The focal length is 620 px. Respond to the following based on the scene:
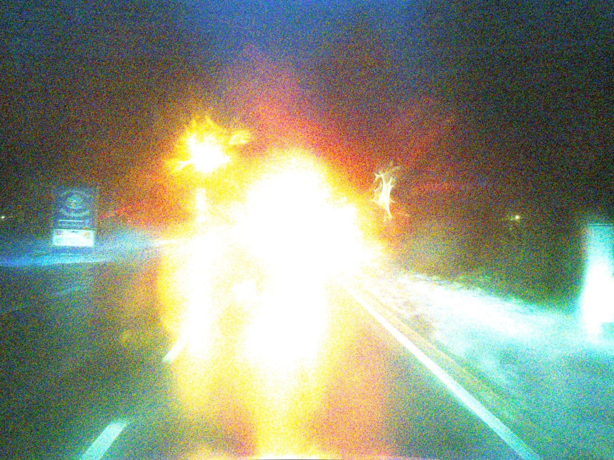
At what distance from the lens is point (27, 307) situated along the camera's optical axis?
10829 mm

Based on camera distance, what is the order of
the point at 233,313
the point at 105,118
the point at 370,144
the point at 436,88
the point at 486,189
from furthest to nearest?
the point at 370,144 → the point at 105,118 → the point at 486,189 → the point at 436,88 → the point at 233,313

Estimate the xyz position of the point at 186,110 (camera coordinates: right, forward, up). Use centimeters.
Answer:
(-931, 4762, 884)

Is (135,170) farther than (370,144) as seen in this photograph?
No

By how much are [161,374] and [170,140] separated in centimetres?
3927

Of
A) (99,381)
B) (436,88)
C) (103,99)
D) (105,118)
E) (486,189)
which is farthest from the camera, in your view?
(103,99)

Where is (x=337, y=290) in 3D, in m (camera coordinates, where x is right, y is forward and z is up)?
(0.72, 14.68, -1.37)

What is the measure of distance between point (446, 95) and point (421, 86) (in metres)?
1.18

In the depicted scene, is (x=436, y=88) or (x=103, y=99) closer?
(x=436, y=88)

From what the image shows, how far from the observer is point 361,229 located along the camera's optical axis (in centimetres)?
4665

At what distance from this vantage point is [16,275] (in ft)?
57.1

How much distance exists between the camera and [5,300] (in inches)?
460

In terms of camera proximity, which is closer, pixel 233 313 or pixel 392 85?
pixel 233 313

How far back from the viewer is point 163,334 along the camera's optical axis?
8653 millimetres

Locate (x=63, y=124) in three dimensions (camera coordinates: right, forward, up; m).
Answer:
(-18.20, 45.94, 7.50)

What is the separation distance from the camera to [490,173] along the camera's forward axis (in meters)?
22.6

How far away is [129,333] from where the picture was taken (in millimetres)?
8703

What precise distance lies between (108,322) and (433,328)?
487 centimetres

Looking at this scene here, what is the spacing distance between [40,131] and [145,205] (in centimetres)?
986

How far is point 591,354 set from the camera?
588 cm

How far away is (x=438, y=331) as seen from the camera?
8.86 metres

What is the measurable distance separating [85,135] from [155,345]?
41599mm

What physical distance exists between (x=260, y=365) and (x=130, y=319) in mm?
3712
